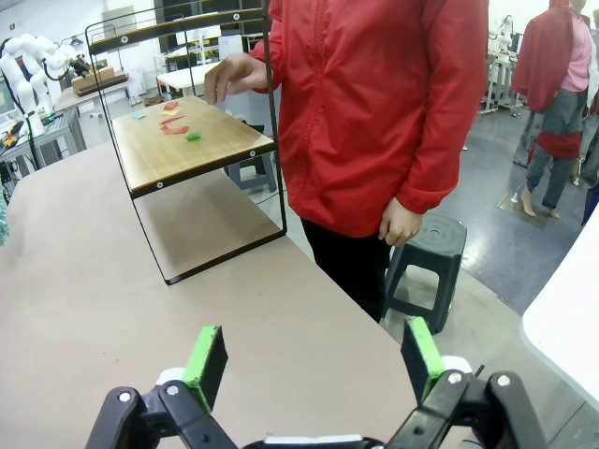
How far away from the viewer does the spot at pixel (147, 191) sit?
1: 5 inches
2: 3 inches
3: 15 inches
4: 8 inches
3: 15 inches
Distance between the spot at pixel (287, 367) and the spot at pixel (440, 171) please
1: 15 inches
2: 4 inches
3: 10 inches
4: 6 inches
1: 15 inches
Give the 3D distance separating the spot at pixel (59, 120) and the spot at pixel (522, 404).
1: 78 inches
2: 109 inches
2: 109 inches
